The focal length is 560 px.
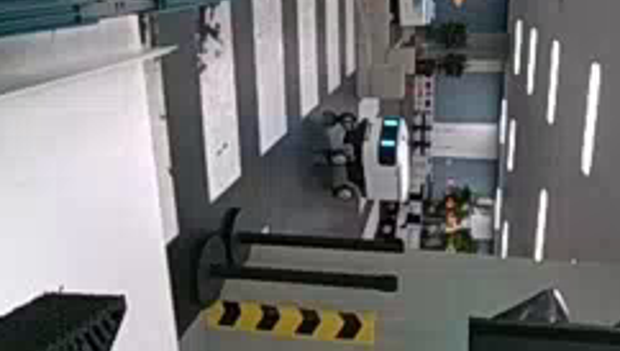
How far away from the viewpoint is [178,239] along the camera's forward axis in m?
2.375

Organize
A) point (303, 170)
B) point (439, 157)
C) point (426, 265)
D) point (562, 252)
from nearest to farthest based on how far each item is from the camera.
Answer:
point (426, 265), point (303, 170), point (562, 252), point (439, 157)

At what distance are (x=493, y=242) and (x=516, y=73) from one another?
376.0 centimetres

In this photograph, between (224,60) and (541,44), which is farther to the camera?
(541,44)

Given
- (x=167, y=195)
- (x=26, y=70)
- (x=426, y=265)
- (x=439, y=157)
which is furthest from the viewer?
(x=439, y=157)

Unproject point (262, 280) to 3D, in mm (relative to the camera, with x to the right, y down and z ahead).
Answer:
(-209, 468, 2549)

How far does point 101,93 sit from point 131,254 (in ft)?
0.598

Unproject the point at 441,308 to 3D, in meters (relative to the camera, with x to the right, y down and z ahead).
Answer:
(0.618, 0.619, 2.620)

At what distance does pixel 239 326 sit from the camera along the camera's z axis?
8.614ft

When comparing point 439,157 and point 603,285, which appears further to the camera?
point 439,157

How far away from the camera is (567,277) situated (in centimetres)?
285.3

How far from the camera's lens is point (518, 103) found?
1108.4cm

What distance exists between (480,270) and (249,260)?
1.277 meters

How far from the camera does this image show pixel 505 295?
2.720m

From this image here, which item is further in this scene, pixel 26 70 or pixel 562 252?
pixel 562 252

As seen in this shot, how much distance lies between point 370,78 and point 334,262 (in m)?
3.908

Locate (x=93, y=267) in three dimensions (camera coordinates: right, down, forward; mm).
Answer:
(-209, 89, 555)

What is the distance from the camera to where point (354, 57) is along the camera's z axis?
6263 mm

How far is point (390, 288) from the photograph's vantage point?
2407 millimetres

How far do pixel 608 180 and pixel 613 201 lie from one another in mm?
278

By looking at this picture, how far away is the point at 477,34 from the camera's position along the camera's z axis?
11.584 metres

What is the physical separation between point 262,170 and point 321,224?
1.775m

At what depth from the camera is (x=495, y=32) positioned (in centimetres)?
1147.9
